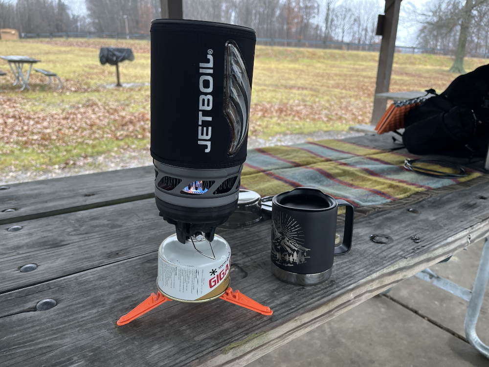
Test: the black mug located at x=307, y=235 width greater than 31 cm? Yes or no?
no

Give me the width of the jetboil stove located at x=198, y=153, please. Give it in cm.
10 cm

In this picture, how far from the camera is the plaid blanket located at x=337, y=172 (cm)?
112 cm

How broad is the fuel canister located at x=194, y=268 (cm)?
9 cm

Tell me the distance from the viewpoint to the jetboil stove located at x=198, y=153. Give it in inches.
21 in

